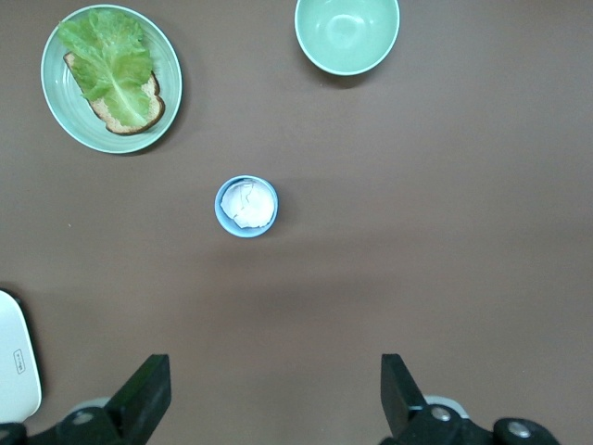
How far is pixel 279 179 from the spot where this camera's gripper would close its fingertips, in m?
0.411

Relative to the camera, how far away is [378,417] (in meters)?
0.620

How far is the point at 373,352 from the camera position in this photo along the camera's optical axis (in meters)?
0.599

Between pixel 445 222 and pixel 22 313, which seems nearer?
pixel 445 222

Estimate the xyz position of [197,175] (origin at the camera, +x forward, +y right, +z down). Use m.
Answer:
(0.554, -0.157, -0.078)

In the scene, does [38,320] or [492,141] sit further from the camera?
[38,320]

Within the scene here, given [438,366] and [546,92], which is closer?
[546,92]

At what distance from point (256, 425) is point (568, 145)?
681 mm

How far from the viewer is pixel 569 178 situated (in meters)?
0.543

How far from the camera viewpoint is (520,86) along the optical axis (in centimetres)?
52.2

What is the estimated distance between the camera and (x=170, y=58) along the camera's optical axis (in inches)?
20.14

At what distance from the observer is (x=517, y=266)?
56.9 cm

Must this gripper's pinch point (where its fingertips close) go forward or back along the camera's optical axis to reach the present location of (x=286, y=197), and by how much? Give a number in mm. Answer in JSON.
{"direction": "forward", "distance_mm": 393}

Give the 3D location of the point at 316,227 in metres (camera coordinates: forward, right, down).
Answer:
(0.564, 0.027, 0.002)

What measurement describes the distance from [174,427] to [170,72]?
0.593 metres

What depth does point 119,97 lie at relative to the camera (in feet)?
1.641

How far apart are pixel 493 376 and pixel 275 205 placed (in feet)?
1.550

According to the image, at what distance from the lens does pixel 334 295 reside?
1.913ft

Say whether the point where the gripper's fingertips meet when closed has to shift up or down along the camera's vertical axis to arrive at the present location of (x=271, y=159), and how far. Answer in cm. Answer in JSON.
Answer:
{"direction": "up", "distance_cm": 16.4}

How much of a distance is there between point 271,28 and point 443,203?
366mm

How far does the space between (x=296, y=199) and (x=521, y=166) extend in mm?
345

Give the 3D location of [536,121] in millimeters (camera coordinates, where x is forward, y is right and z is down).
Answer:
(530, 354, -156)

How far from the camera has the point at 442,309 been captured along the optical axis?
0.583 metres

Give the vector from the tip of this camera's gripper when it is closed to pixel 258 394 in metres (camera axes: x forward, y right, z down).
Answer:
(0.453, -0.061, 0.228)

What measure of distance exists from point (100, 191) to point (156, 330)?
0.800ft
